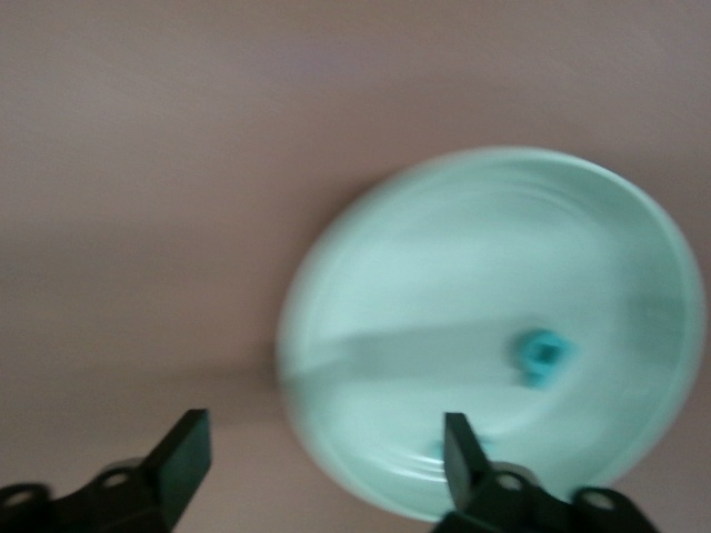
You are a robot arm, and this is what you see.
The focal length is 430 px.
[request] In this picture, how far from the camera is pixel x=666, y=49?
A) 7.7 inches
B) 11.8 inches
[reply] A)
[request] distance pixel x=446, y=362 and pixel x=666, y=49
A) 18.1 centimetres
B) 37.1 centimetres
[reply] A)
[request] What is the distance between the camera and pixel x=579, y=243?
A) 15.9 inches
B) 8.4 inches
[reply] B)
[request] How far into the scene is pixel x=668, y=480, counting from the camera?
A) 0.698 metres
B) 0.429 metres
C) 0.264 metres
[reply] C)
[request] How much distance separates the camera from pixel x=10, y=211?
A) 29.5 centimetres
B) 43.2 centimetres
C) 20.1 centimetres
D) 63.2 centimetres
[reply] C)
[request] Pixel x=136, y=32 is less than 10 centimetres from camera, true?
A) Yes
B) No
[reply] B)
